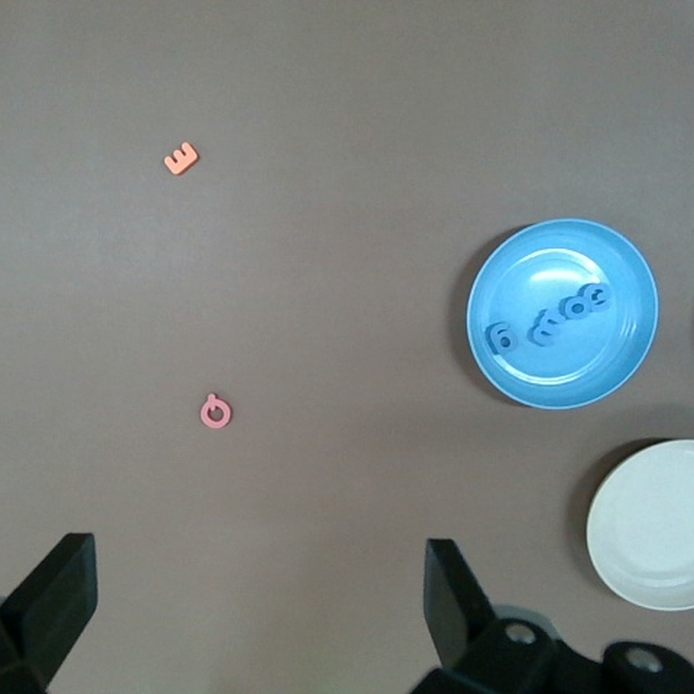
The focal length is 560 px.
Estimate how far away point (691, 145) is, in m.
0.574
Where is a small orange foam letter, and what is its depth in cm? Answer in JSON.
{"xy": [184, 158], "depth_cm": 58.4}
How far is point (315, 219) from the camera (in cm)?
59.1
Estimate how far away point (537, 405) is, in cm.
58.7
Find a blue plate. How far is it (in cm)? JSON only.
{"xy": [563, 302], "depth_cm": 59.0}
